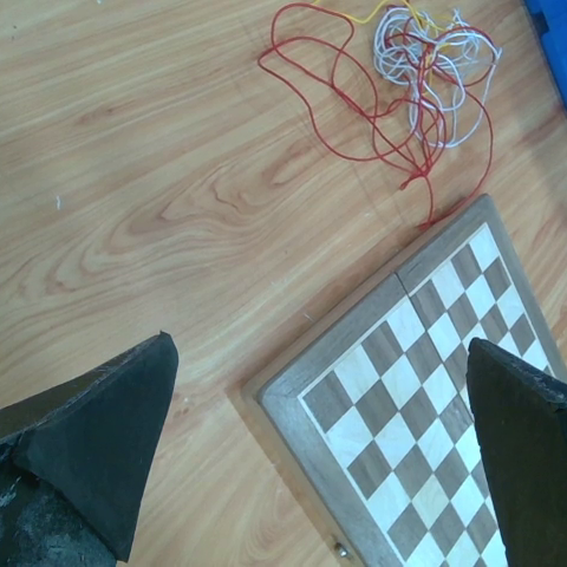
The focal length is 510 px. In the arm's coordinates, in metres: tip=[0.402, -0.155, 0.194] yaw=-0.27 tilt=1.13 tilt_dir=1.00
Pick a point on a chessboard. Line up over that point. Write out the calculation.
Chessboard: at (357, 398)
Going straight down, the gripper lands at: (152, 356)
Error right in the picture ≈ 0.138 m
Error up in the picture ≈ -0.026 m
Picture right, in the arm's axes = (cos(yaw), sin(yaw)) = (cos(-0.27), sin(-0.27)) = (0.964, -0.267)
Picture up, in the arm's axes = (-sin(yaw), cos(yaw)) = (0.267, 0.964)
Move = error right · picture right + error up · picture up = 0.138 · (0.964, -0.267) + (-0.026) · (0.267, 0.964) = (0.126, -0.062) m
Goal = tip + move = (0.402, -0.155) + (0.126, -0.062) = (0.528, -0.217) m
Length of the move = √(0.126² + (-0.062)²) = 0.140 m
Already lined up (within 0.02 m)? 0.140 ≥ 0.02, so no
